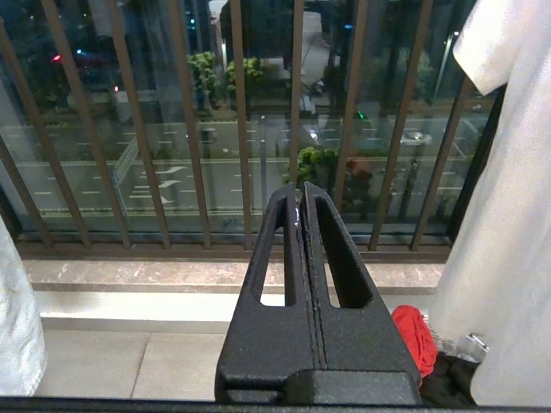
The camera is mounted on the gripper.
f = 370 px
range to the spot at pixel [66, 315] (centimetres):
134
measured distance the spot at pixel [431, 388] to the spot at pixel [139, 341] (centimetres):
98
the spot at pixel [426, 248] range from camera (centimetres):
118
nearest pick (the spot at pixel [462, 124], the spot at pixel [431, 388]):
spot at pixel [431, 388]
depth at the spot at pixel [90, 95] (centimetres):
94
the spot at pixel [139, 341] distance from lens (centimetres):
133
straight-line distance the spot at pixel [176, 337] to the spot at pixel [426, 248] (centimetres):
91
